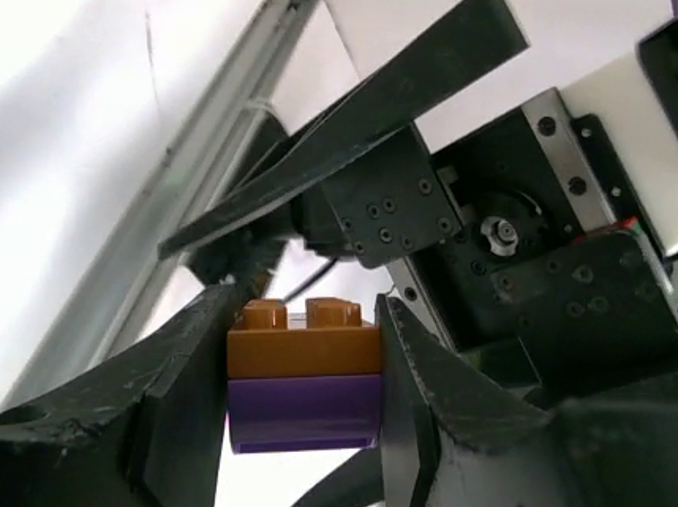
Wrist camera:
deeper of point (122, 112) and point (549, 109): point (122, 112)
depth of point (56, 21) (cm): 41.6
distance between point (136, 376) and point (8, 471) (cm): 4.4
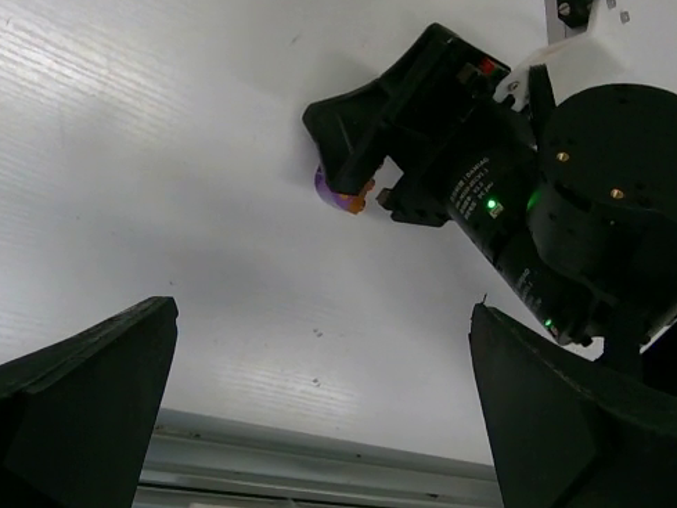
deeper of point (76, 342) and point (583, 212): point (583, 212)
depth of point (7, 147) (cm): 31.4
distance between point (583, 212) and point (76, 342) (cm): 15.8
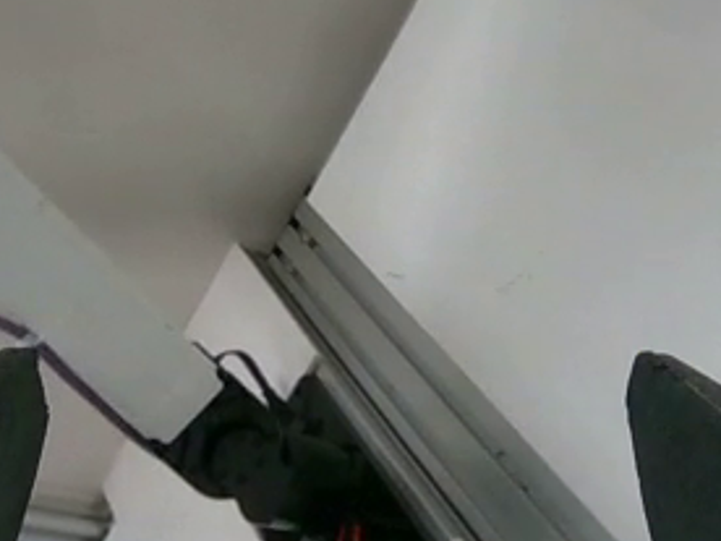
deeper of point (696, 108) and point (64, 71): point (64, 71)
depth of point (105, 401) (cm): 55.5
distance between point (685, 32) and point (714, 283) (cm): 15.6
